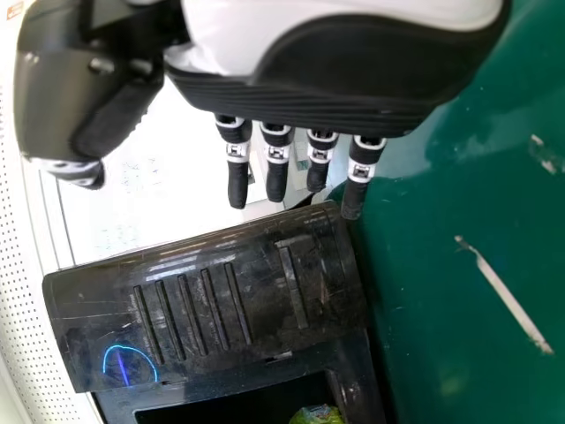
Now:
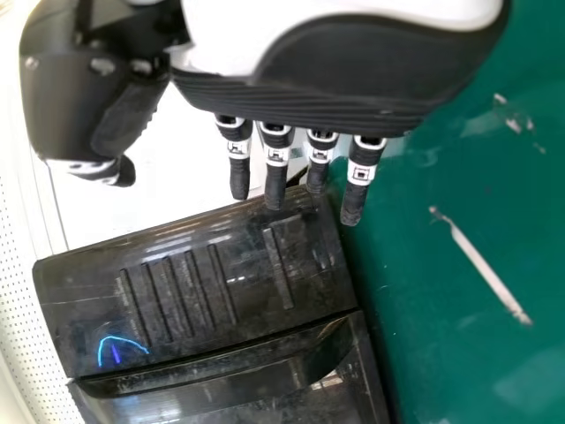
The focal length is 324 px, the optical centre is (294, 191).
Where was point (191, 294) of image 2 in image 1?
[205, 313]
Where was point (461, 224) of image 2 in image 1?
[487, 255]
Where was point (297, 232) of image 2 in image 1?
[313, 252]
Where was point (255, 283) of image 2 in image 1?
[271, 302]
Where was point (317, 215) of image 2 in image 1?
[333, 235]
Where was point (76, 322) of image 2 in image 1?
[86, 338]
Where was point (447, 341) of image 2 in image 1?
[464, 364]
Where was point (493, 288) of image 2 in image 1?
[515, 318]
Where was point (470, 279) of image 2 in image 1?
[493, 308]
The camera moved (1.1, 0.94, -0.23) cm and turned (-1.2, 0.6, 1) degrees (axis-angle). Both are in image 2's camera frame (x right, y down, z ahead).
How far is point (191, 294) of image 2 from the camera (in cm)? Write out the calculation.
In image 1: (205, 313)
Lens distortion: too large to triangulate
Depth: about 23.3 cm
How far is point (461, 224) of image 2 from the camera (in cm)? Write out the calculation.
In image 1: (487, 255)
Lens distortion: too large to triangulate
Depth: about 12.5 cm
